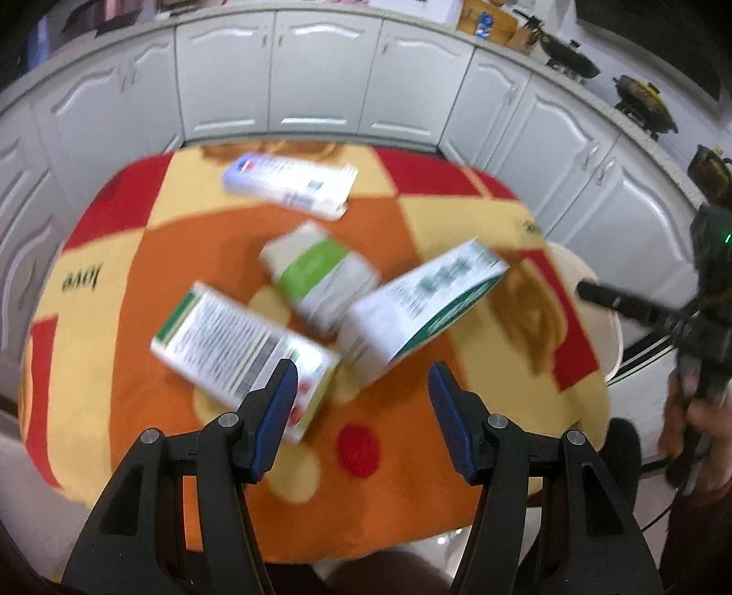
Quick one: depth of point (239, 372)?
~131mm.
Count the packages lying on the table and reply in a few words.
four packages
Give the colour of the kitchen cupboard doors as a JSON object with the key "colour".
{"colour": "white"}
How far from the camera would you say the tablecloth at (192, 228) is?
~209mm.
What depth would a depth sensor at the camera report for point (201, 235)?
~207mm.
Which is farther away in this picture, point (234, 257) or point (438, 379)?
Point (234, 257).
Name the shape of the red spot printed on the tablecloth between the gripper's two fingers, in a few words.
round, like a dot
